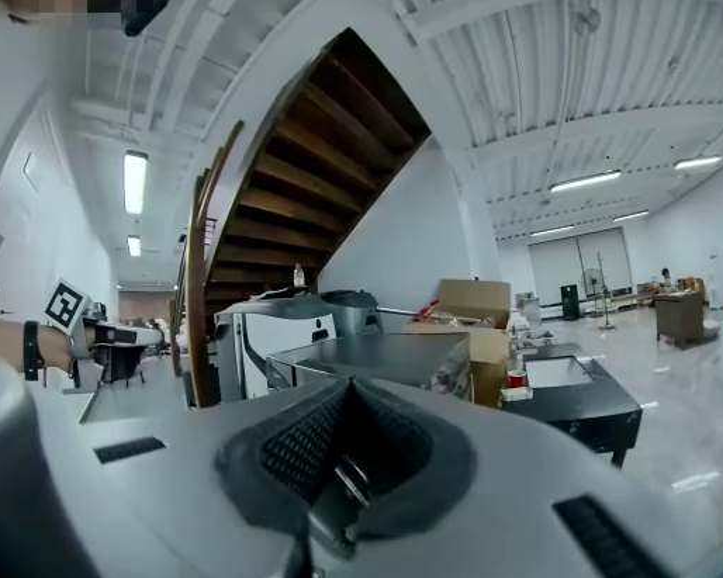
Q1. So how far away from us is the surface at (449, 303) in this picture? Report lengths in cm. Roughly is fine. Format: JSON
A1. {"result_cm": 155}

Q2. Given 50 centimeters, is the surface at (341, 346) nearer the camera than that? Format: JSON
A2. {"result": false}

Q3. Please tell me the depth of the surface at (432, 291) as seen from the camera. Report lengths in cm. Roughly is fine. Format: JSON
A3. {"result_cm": 177}

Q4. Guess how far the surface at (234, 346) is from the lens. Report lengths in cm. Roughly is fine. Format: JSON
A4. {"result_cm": 103}

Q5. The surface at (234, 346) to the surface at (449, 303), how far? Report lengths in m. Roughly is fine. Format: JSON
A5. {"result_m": 1.46}

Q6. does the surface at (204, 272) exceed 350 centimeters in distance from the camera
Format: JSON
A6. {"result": false}

